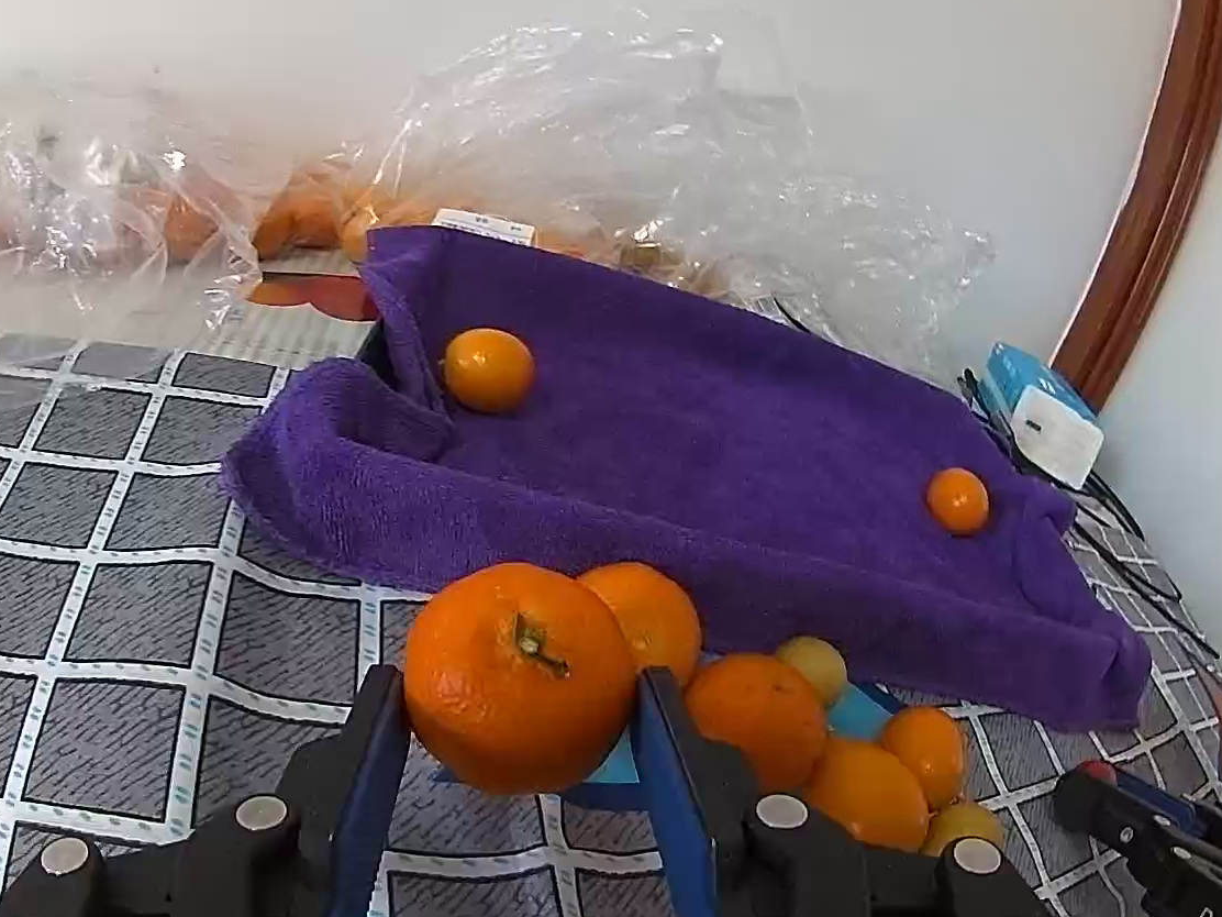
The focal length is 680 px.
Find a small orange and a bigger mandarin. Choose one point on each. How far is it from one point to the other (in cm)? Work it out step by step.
Small orange: at (661, 623), depth ≈ 16.0 cm
Bigger mandarin: at (520, 669), depth ≈ 10.3 cm
Offset across the image ≈ 3.4 cm
Depth offset = 16.0 - 10.3 = 5.7 cm
Total distance = √(offset across the image² + depth offset²) = √(3.4² + 5.7²) = 6.6 cm
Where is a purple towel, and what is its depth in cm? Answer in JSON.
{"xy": [703, 440], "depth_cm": 28.3}
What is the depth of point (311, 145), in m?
0.390
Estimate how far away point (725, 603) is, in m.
0.183
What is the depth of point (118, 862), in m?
0.066
